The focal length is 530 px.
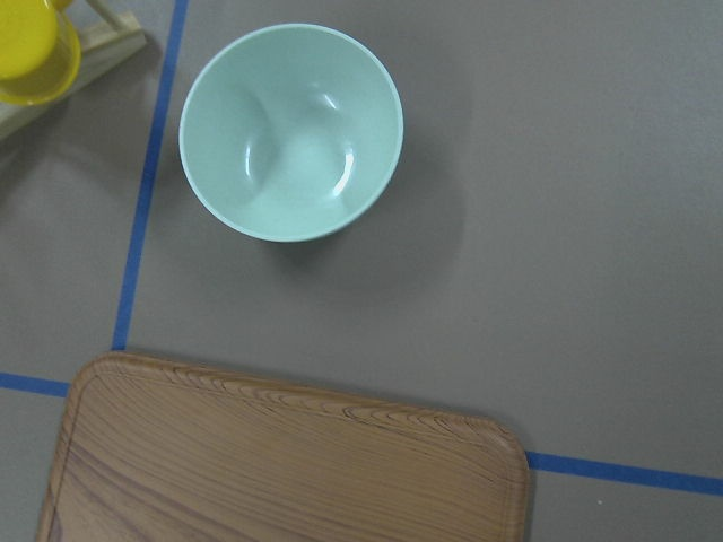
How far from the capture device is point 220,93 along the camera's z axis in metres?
0.336

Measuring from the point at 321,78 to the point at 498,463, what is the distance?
0.879 feet

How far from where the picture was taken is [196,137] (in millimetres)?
326

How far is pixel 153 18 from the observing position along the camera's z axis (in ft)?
1.308

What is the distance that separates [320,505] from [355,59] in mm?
275

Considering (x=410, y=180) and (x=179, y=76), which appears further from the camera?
(x=179, y=76)

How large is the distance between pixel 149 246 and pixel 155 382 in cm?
9.5

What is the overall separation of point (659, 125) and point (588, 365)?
16.7 cm

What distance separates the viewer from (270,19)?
389mm

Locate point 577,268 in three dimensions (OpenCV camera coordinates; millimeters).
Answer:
(139, -4, 340)

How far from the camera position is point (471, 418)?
327mm

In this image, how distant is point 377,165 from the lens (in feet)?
1.078

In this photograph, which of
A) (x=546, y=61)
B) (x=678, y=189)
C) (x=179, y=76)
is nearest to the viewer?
(x=678, y=189)

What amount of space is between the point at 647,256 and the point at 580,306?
54mm

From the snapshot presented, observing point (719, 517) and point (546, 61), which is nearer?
point (719, 517)

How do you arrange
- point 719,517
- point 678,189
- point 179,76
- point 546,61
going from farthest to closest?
point 179,76
point 546,61
point 678,189
point 719,517

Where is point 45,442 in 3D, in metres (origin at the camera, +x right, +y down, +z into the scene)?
(-0.214, 0.114, 0.355)

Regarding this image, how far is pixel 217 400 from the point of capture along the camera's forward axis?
0.339m

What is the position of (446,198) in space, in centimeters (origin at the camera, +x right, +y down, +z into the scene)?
(5.7, -5.1, 35.5)

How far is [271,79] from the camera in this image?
13.66 inches

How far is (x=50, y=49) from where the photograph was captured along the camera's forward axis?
0.308 m

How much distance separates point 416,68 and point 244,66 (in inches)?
4.72
